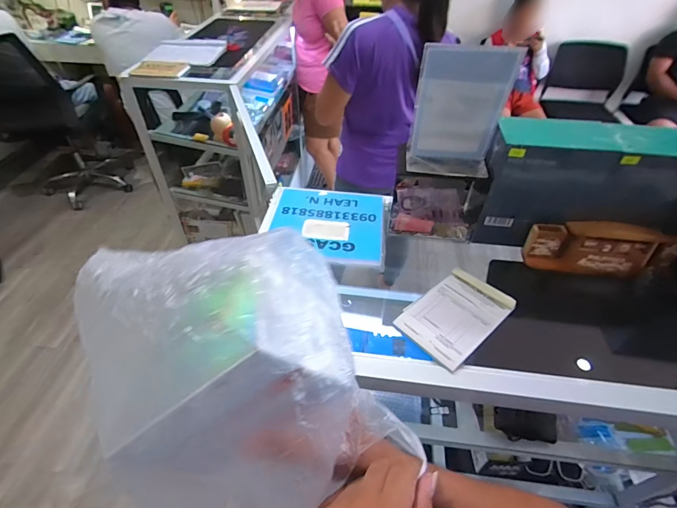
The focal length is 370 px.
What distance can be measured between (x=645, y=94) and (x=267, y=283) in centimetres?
230.4

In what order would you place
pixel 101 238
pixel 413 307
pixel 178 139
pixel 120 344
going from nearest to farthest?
pixel 120 344, pixel 413 307, pixel 178 139, pixel 101 238

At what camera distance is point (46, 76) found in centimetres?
182.2

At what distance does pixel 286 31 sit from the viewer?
1.658 m

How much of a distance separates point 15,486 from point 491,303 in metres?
1.711

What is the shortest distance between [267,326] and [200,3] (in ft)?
8.101

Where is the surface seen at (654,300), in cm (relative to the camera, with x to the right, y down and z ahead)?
(52.4, 7.7, 60.8)

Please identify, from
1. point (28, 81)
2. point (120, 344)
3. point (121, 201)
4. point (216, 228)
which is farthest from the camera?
point (121, 201)

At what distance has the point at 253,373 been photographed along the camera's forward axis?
23.6cm

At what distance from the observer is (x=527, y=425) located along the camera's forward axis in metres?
0.639

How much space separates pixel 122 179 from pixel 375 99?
2094 mm

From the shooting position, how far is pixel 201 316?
233 millimetres

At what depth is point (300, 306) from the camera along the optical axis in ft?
0.769

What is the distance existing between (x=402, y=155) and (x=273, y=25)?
1.370 metres

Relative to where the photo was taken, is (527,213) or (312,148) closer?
(527,213)

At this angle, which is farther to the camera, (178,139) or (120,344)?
(178,139)

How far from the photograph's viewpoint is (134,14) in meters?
1.778

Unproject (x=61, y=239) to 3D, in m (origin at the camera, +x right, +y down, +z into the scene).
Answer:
(-1.612, -0.086, 2.135)

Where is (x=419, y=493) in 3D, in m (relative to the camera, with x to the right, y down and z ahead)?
(0.062, 0.186, 0.285)

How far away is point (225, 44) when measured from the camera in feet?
4.415

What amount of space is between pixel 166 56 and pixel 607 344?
5.164ft

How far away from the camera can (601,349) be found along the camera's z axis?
77.9 cm

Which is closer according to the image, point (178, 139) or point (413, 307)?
point (413, 307)
